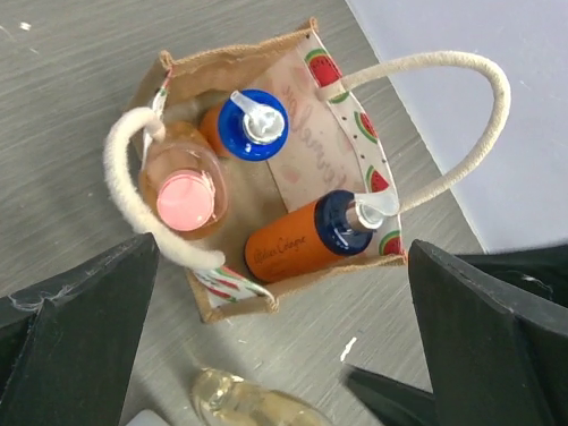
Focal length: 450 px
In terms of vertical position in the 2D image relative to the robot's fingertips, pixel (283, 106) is further up.
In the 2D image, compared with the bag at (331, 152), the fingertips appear lower.
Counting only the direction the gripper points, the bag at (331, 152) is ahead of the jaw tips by 8.2 inches.
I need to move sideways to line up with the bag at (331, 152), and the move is 1.6 inches to the right.
